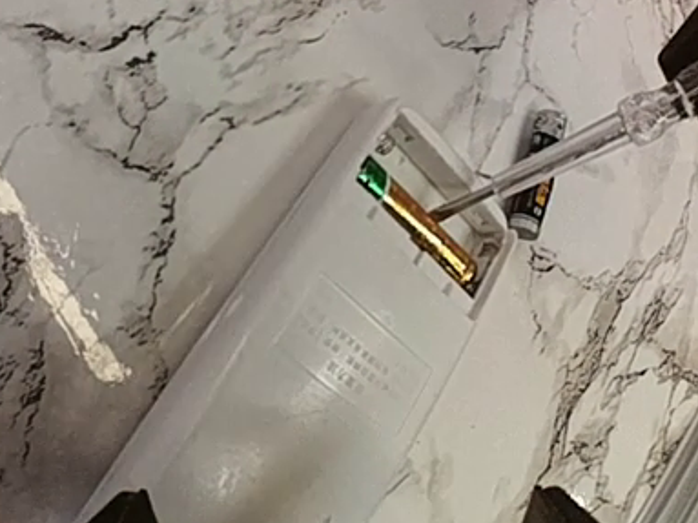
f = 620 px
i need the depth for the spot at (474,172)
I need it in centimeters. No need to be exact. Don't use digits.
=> Seventeen centimetres
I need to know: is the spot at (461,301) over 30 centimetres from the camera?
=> No
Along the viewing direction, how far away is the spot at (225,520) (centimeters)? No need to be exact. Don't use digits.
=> Eleven centimetres
